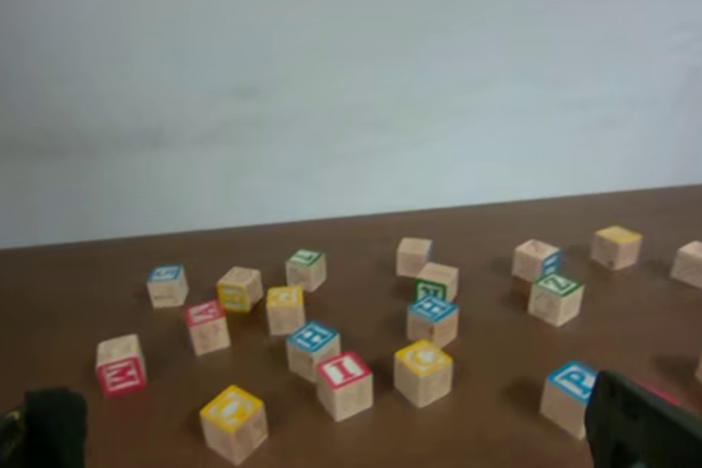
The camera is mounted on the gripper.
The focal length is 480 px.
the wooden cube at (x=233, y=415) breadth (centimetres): 4.8
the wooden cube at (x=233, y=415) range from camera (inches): 12.1
